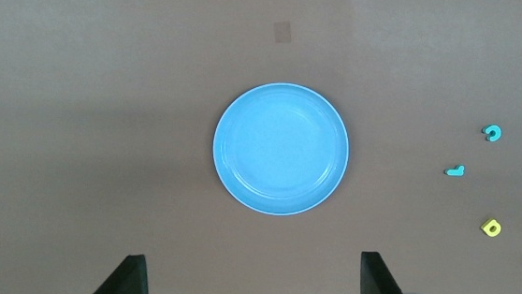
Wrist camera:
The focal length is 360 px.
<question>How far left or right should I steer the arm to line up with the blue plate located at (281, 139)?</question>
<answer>right 1.3 centimeters</answer>
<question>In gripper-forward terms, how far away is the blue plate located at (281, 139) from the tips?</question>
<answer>38.6 centimeters</answer>
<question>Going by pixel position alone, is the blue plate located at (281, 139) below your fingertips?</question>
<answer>no</answer>
